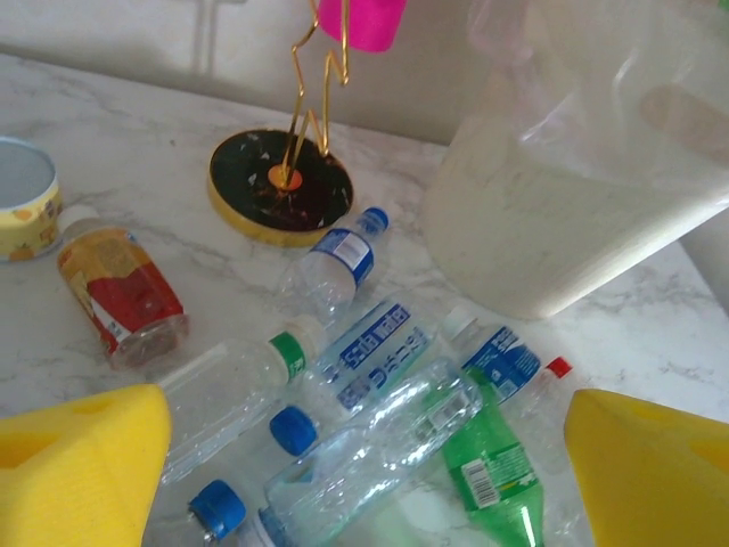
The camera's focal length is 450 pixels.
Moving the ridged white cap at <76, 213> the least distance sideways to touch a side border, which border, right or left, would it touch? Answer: left
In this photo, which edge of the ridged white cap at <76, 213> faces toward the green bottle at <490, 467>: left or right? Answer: right
